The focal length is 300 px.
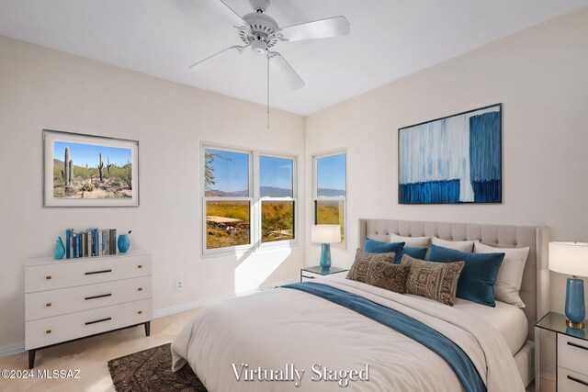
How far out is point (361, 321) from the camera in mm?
1852

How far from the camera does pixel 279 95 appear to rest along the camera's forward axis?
12.9 feet

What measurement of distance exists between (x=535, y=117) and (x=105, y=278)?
390cm

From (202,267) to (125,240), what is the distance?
1.05m

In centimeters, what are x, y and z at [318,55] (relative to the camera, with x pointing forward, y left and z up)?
(289, -23, 136)

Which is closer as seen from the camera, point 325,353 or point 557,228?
point 325,353

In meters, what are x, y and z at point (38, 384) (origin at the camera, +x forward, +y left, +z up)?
(2.19, 1.87, -1.37)

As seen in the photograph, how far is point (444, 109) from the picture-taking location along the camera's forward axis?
3010 millimetres

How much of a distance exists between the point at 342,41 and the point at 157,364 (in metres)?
3.14

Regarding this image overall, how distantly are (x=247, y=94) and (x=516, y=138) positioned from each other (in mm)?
2948

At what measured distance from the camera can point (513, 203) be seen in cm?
251

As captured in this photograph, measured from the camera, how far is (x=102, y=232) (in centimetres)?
288

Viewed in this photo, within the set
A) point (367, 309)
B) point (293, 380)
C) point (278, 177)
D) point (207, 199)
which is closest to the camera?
point (293, 380)

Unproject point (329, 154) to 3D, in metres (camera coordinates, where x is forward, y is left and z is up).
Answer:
(4.51, -0.53, 0.62)

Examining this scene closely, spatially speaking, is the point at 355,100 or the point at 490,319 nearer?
the point at 490,319

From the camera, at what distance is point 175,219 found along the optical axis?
11.6ft

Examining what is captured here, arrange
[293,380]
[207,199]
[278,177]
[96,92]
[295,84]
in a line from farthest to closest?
[278,177], [207,199], [96,92], [295,84], [293,380]

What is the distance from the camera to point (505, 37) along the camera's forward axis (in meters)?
2.56

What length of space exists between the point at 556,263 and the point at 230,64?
10.5ft

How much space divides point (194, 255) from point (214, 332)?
191 cm

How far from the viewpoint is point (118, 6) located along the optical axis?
7.20 ft

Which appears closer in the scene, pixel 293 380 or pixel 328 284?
pixel 293 380

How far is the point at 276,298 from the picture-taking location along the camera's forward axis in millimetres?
2264
